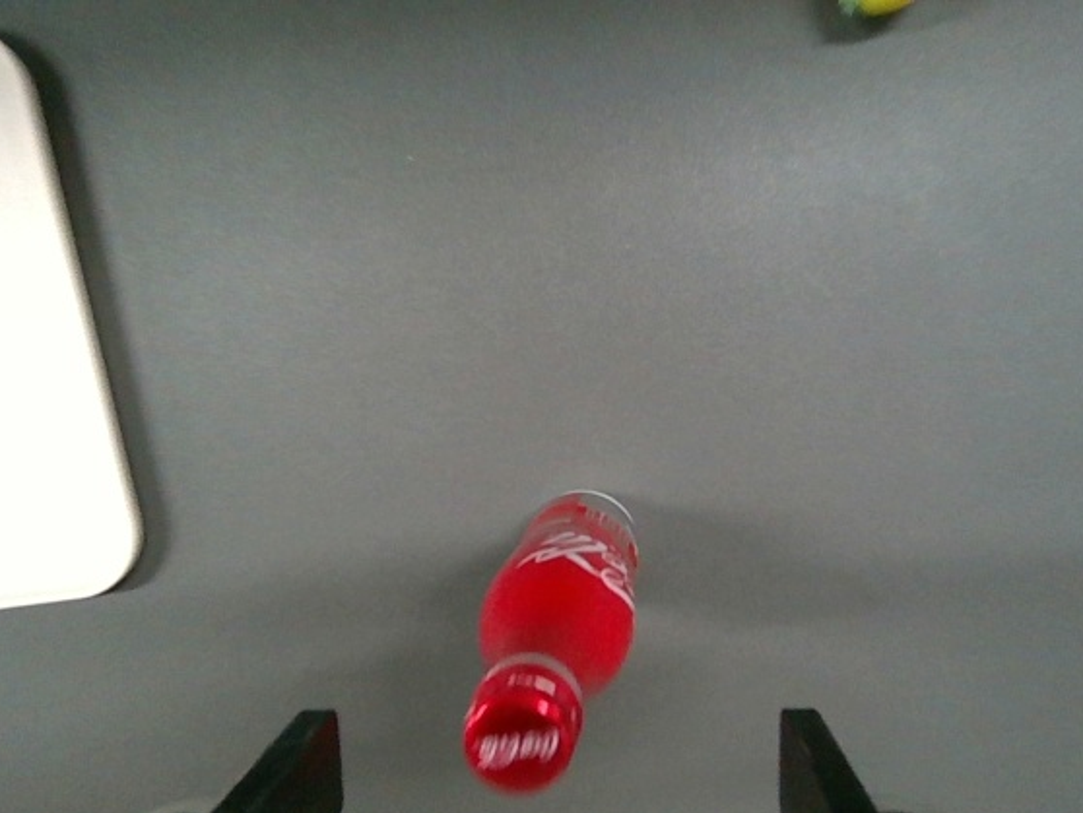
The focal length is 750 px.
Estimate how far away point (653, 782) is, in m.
0.365
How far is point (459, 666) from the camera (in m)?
0.358
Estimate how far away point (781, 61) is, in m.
0.315
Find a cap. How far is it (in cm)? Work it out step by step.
Position in the image: (523, 722)
Edge pixels: (500, 789), (544, 665)
Size in pixels = sqrt((544 - 500)**2 + (789 - 665)**2) = 132 px
True size ~ 2.8 cm
Distance from the camera = focal length * true size / size in pixels = 750 * 2.8 / 132 = 15.9 cm
